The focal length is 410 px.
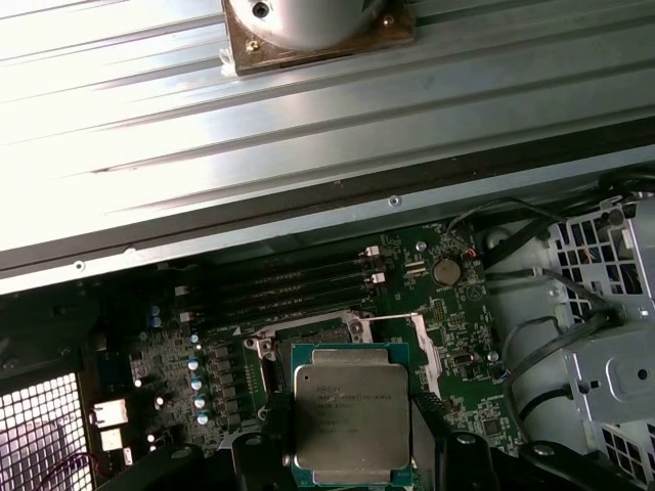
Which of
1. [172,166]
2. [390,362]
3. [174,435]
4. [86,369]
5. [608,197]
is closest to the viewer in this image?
[390,362]

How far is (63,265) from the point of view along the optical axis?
0.17m

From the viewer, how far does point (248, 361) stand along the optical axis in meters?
0.31

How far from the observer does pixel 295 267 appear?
31.9 cm

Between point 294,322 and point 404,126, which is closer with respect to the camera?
point 294,322

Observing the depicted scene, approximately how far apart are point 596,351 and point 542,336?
9.5 centimetres

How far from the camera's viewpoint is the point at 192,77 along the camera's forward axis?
345 mm

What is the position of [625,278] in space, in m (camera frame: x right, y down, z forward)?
(0.188, 0.017, 0.252)

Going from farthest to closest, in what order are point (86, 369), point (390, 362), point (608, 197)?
1. point (86, 369)
2. point (608, 197)
3. point (390, 362)

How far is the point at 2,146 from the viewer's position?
0.34m

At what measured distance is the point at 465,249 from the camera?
12.52 inches

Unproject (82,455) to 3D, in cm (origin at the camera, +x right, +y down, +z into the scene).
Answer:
(-16.8, 14.0, 27.4)

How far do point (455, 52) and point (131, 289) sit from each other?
1.083ft

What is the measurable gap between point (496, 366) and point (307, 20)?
0.30 metres

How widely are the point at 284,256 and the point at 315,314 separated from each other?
5.2 cm

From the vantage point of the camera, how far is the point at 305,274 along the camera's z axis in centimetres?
31.8

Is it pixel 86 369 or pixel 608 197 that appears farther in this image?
pixel 86 369

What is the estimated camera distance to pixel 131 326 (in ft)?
1.04

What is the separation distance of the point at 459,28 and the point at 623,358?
0.28m

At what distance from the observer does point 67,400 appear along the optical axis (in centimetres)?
26.8

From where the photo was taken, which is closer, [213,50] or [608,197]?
[608,197]

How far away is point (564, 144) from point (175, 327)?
0.28 meters

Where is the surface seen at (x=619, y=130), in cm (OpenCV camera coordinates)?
(12.9, -5.3, 17.7)
